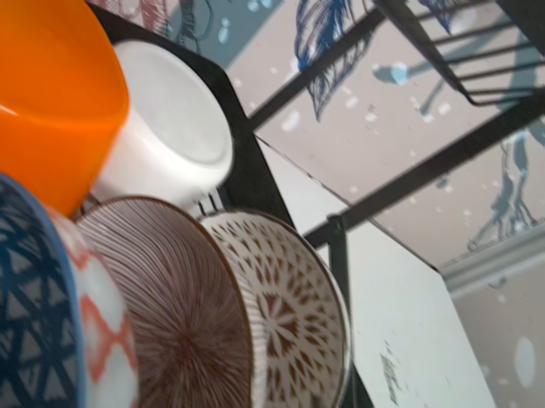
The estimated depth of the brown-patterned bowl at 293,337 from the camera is 24 cm.
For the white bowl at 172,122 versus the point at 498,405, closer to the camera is the white bowl at 172,122.
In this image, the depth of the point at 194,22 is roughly 45 cm.
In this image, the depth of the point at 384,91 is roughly 57 cm.
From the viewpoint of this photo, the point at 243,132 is 34 cm away.
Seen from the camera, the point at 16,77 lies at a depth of 13 cm.
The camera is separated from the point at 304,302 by 23 cm.
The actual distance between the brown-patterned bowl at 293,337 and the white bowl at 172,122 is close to 13 cm.
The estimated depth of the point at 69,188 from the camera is 17 cm.
